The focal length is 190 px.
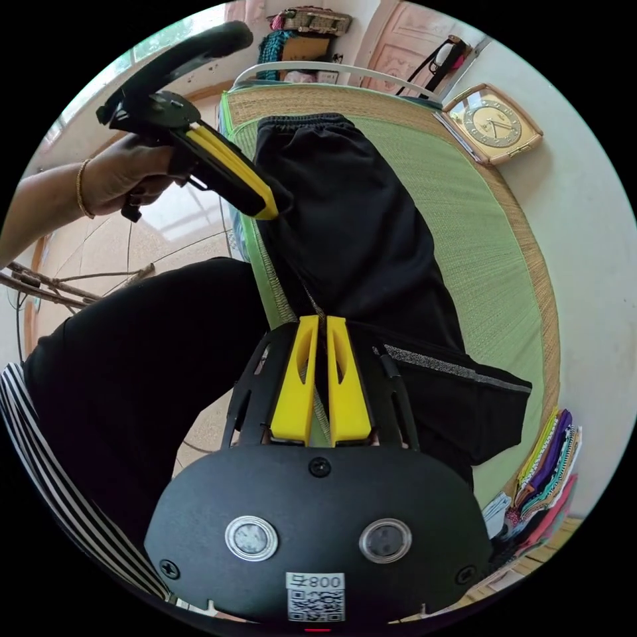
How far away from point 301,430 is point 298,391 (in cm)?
1.7

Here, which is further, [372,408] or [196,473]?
[372,408]

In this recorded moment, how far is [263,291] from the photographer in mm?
187

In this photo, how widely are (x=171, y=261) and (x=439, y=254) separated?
3.117 feet

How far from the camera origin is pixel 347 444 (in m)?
0.06

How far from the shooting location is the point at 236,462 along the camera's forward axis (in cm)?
4.3

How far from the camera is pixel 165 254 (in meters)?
0.64

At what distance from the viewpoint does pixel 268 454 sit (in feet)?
0.15

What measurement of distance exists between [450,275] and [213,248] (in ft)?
2.73

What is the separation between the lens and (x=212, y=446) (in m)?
0.63

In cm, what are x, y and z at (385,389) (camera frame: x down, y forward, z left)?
(2.7, 7.4, -2.8)

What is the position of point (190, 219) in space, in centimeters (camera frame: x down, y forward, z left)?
(-49.9, 66.7, 60.9)

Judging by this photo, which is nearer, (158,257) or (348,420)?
(348,420)

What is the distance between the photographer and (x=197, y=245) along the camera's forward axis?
668 millimetres

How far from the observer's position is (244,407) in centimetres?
6.8

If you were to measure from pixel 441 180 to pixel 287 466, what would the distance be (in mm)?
494

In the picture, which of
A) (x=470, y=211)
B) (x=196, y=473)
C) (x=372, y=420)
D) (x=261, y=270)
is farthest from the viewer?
(x=470, y=211)

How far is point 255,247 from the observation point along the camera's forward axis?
0.617 ft

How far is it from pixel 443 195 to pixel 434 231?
119 mm

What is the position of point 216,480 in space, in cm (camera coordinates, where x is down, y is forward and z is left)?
(4.5, 3.8, 3.0)

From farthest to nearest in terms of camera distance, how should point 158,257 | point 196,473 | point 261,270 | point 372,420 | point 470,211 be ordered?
point 158,257 → point 470,211 → point 261,270 → point 372,420 → point 196,473

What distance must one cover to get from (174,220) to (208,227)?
22.0 centimetres

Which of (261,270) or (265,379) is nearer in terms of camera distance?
(265,379)
